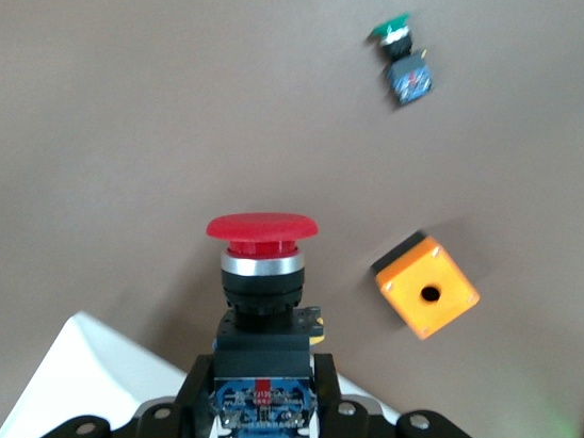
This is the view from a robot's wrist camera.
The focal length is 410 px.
I want to know how far the spot at column 209, row 197 is from the red button at column 260, row 288.
[A] 6.3 inches [B] 13.2 inches
B
The red button at column 260, row 288 is how far from the camera?
[A] 2.5 inches [B] 5.5 inches [C] 1.2 inches
B
I want to know how far the spot at column 549, row 312 is from the camera.
[A] 8.1 inches [B] 19.4 inches [C] 12.6 inches
B
is the camera less than 10 inches away from the spot at column 209, row 197
[A] No [B] Yes
A
